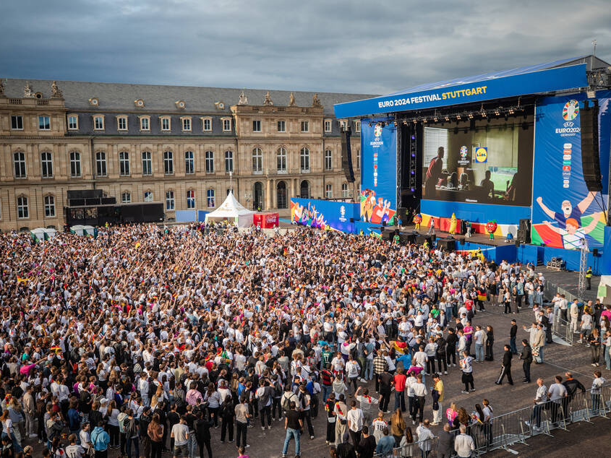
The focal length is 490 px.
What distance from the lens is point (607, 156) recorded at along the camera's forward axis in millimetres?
25991

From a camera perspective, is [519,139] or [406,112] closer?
[519,139]

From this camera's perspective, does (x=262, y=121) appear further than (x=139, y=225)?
Yes

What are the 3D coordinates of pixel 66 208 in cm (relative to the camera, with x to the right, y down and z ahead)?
(-2087, -180, 4316)

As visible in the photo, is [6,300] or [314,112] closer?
[6,300]

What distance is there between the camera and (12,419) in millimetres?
11092

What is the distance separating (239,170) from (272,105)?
9.10 metres

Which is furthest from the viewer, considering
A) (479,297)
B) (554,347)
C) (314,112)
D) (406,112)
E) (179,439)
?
(314,112)

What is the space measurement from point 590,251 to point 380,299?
14.4 m

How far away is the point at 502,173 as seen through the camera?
1302 inches

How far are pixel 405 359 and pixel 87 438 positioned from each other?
8.45 meters

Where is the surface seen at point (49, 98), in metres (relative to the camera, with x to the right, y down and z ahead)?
(-26.57, -13.55, 51.21)

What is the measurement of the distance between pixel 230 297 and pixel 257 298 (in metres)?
1.25

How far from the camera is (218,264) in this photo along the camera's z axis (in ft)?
85.4

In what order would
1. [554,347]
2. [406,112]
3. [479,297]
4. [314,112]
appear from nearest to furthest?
[554,347] < [479,297] < [406,112] < [314,112]

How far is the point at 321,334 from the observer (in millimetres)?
16626

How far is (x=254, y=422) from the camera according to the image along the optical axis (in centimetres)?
1296

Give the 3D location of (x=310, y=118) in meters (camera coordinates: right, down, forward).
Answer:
(0.67, -14.49, 64.88)

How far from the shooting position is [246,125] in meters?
61.5

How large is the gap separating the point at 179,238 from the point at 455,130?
21.5 metres

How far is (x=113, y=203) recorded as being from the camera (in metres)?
47.8

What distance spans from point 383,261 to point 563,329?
1051 centimetres

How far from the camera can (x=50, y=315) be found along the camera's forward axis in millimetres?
16816
